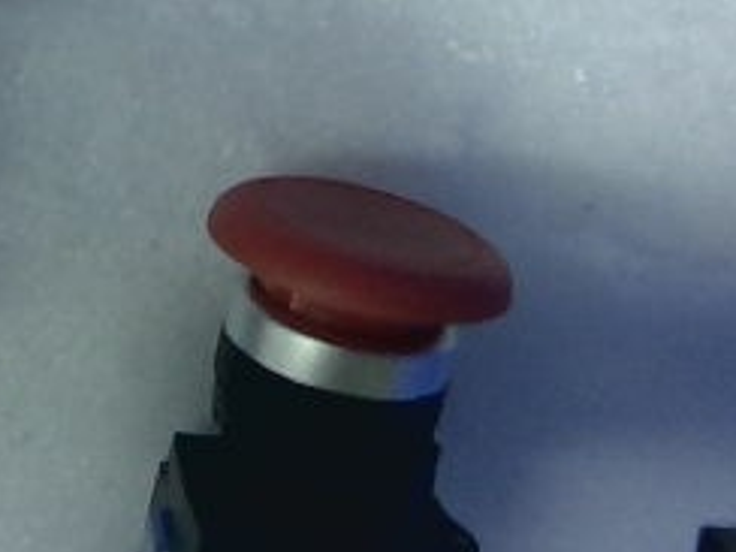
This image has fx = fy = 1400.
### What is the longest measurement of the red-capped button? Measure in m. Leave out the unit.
0.038

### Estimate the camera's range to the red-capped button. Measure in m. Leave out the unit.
0.167

